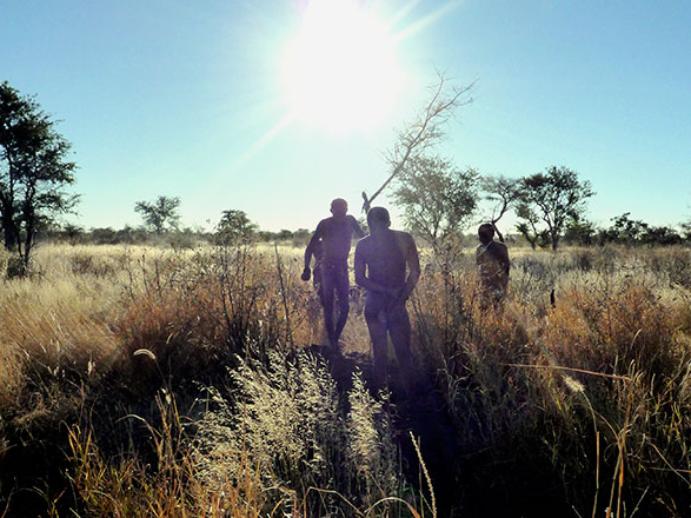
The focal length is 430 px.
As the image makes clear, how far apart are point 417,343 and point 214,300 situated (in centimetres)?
242

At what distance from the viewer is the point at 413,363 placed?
14.9ft

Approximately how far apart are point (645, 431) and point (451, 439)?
4.38 ft

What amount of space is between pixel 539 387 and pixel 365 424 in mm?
1680

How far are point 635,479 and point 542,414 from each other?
76 centimetres

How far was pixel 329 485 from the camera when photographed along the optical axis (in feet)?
7.89

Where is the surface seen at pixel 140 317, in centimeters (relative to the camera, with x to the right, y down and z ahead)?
(-224, 66, 491)

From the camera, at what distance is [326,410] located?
3075mm

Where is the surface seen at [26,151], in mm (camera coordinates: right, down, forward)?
(-12145, -4058, 17805)

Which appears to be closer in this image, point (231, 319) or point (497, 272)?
point (231, 319)

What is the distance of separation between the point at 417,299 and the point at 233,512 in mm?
4028

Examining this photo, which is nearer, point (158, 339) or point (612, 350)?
point (612, 350)

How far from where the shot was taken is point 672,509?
6.89 feet

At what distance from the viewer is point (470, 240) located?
41.2 meters

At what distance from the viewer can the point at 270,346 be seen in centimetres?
462

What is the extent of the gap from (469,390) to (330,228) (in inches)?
117

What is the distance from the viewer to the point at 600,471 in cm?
252

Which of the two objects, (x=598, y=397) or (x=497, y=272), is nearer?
(x=598, y=397)

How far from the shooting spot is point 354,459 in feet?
8.04

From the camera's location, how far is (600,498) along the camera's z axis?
7.60 ft

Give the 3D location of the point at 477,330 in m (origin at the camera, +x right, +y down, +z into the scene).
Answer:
(1.38, 0.75, 4.32)

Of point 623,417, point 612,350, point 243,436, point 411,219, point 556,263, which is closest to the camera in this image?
point 243,436

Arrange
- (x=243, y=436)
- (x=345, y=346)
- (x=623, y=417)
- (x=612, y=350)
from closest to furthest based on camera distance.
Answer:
1. (x=243, y=436)
2. (x=623, y=417)
3. (x=612, y=350)
4. (x=345, y=346)
